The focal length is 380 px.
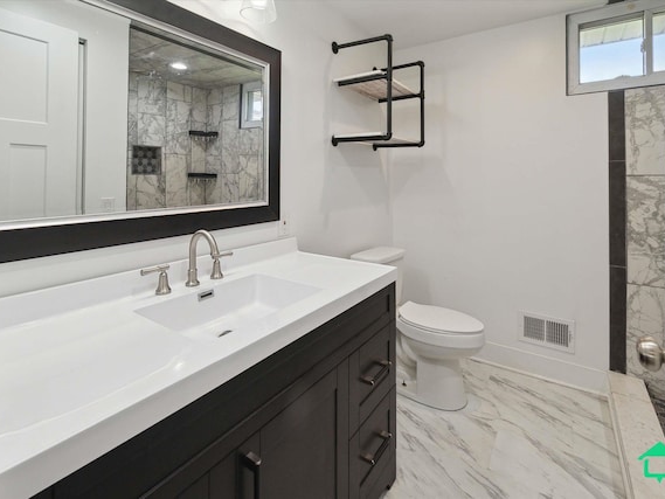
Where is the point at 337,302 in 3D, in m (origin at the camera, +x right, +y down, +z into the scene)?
(0.01, 0.16, 1.13)

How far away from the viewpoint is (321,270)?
1.52 m

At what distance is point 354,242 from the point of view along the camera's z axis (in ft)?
8.12

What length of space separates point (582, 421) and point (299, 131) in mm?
2154

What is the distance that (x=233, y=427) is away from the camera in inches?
31.0

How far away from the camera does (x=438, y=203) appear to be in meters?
2.80

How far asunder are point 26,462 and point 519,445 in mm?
2011

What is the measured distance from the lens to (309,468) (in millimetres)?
1027

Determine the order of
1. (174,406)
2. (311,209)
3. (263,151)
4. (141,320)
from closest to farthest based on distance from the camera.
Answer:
(174,406) < (141,320) < (263,151) < (311,209)

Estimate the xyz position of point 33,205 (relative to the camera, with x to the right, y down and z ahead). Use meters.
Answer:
(-0.80, -0.12, 0.99)

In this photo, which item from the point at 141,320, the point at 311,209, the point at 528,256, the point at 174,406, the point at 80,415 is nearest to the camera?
the point at 80,415

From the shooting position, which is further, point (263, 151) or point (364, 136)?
point (364, 136)

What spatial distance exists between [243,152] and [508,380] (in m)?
2.16

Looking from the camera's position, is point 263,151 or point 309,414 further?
point 263,151

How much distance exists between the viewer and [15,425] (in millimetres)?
523

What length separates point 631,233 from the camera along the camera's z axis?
2202 mm

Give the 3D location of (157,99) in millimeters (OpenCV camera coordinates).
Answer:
(-607, -517, 1286)

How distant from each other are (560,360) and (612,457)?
0.73m

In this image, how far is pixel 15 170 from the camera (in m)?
0.95

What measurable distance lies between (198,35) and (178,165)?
0.48 metres

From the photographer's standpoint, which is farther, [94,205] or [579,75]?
[579,75]

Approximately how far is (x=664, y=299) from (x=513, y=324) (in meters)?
0.79

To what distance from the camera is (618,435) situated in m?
1.83
